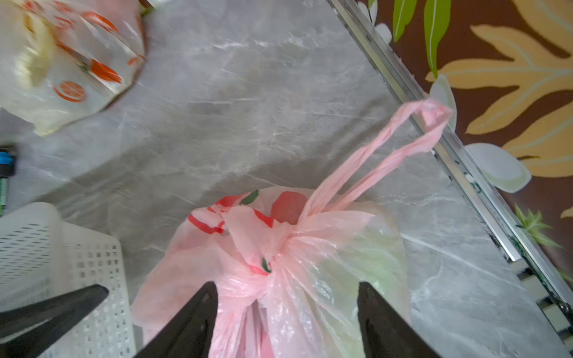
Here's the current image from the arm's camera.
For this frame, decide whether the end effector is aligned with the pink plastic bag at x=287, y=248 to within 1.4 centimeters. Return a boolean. False
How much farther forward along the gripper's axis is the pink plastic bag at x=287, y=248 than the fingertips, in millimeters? 60
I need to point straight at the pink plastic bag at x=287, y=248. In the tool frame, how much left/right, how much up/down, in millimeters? right: 1; down: 32
